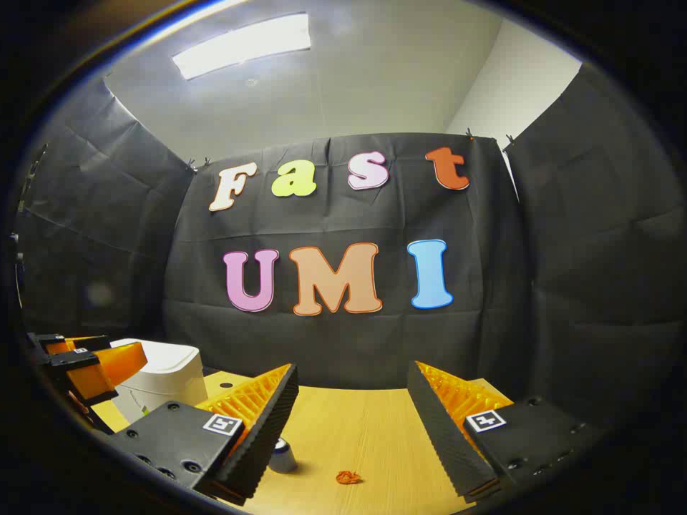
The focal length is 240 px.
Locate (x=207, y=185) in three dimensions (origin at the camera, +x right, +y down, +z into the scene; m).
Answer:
(-0.882, -0.558, 1.290)

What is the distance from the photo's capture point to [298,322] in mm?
868

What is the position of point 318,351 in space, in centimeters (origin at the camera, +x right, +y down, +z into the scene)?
(-9.4, 39.9, 81.8)

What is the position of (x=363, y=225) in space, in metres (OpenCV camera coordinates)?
(0.082, -0.152, 0.965)

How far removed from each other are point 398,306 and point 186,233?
1.240 meters

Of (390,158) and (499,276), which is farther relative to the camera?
(390,158)

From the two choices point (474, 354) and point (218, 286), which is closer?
point (474, 354)

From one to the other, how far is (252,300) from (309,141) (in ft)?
3.696

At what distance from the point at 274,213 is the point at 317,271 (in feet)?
1.347

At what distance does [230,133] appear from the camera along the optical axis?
1.638 m

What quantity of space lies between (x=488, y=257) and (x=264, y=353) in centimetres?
102.1

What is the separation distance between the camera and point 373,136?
1.277m

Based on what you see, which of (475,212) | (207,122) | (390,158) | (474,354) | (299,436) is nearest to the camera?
(299,436)

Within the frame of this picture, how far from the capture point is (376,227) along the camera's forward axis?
0.953 meters

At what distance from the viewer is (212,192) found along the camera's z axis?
1.251 m

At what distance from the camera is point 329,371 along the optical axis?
78.6 centimetres

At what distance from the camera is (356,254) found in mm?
914

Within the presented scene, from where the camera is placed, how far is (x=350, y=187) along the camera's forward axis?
1.080 meters

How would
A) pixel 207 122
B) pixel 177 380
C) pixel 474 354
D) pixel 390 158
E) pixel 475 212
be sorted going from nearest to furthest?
pixel 177 380 < pixel 474 354 < pixel 475 212 < pixel 390 158 < pixel 207 122

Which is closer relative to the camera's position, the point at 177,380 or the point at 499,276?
the point at 177,380

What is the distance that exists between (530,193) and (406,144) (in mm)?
759

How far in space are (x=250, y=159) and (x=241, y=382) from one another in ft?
4.644

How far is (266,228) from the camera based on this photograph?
3.443ft
